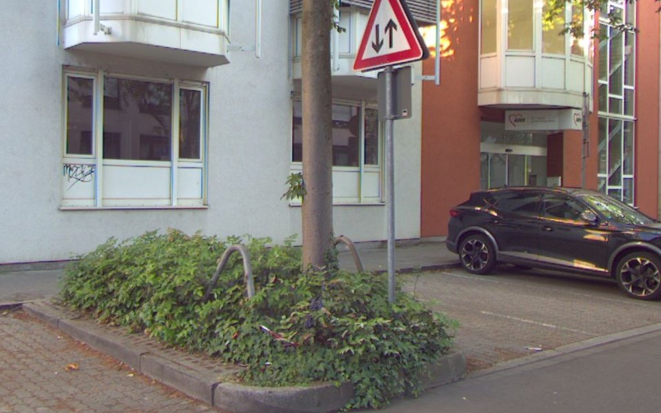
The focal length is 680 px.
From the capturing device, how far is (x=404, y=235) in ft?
52.3

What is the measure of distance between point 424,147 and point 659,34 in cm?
1339

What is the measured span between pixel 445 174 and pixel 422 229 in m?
1.55

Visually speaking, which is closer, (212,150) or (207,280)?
(207,280)

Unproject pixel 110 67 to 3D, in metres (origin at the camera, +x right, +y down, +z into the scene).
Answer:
(-3.52, -2.14, 10.48)

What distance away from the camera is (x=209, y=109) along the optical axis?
11887 mm

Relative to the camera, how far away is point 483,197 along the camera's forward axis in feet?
41.8

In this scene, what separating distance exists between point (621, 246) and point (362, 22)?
22.0 feet

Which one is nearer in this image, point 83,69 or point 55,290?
point 55,290

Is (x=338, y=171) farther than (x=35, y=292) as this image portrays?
Yes

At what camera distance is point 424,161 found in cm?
1675

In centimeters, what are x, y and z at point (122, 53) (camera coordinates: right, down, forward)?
(-336, -239, 1061)

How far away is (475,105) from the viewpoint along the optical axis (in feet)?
59.5

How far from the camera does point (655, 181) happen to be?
2575cm

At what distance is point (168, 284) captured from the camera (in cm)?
617

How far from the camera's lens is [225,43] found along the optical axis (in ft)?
35.6

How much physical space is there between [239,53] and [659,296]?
24.9 ft

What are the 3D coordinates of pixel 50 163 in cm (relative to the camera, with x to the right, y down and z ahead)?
(-425, -61, 982)

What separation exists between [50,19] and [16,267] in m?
3.60

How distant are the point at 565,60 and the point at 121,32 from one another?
12.6 metres

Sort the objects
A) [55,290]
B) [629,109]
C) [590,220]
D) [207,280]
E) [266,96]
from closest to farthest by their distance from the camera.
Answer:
[207,280]
[55,290]
[590,220]
[266,96]
[629,109]

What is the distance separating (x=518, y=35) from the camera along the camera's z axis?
866 inches

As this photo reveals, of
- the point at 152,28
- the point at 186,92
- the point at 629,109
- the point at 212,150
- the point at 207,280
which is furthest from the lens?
the point at 629,109
